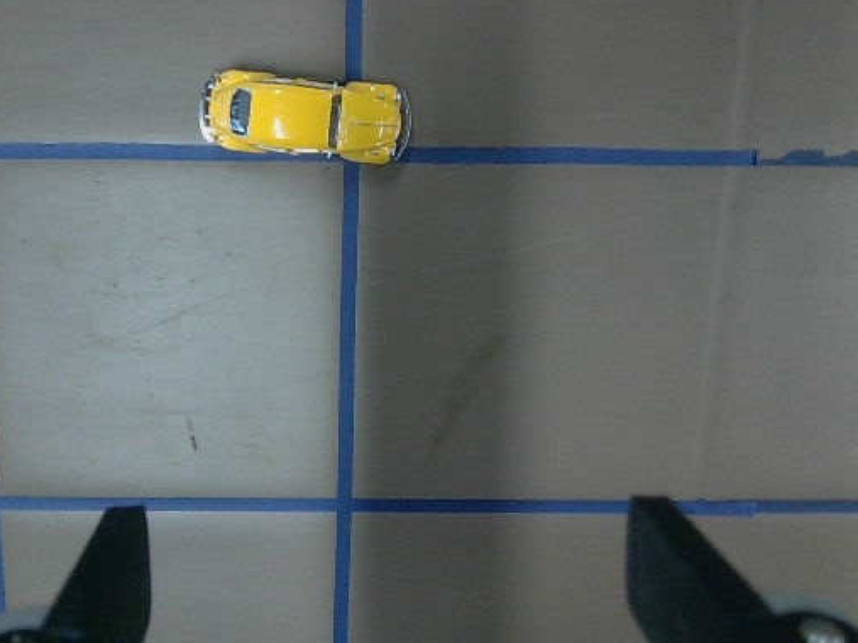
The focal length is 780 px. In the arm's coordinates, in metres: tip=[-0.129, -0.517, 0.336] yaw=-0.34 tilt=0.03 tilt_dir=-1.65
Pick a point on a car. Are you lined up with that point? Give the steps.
Car: at (254, 110)
Spot straight below the gripper: (340, 254)
Error right in the image ≈ -0.048 m
Error up in the image ≈ 0.091 m
Image right, in the arm's axes = (cos(yaw), sin(yaw)) = (cos(-0.34), sin(-0.34)) = (0.943, -0.333)
Image up, in the arm's axes = (-sin(yaw), cos(yaw)) = (0.333, 0.943)
Move = error right × image right + error up × image up = -0.048 × (0.943, -0.333) + 0.091 × (0.333, 0.943) = (-0.015, 0.102) m
Target = tip + move = (-0.129, -0.517) + (-0.015, 0.102) = (-0.144, -0.415) m
Distance to move = √((-0.015)² + 0.102²) = 0.103 m
Lined up (within 0.02 m)? 0.103 ≥ 0.02, so no
